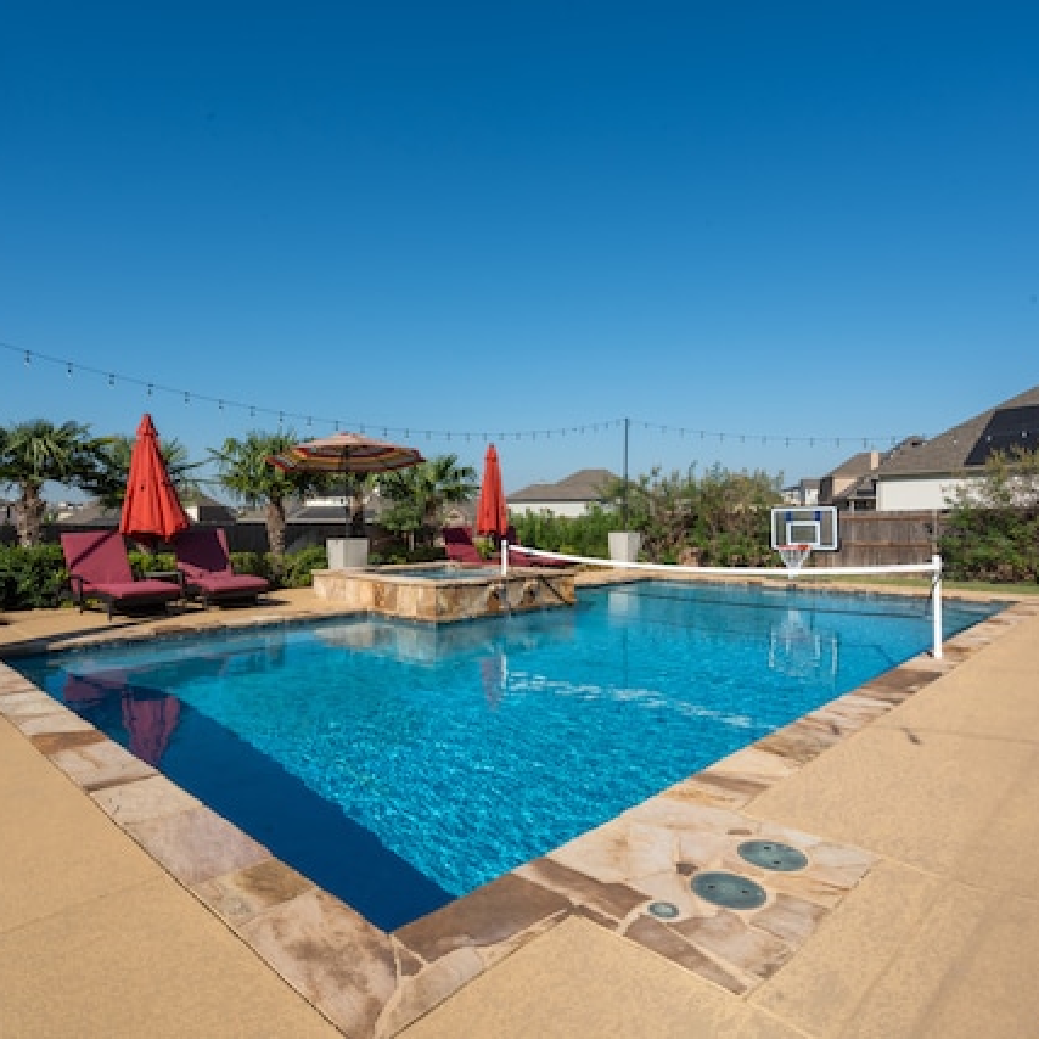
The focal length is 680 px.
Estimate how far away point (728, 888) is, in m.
2.31
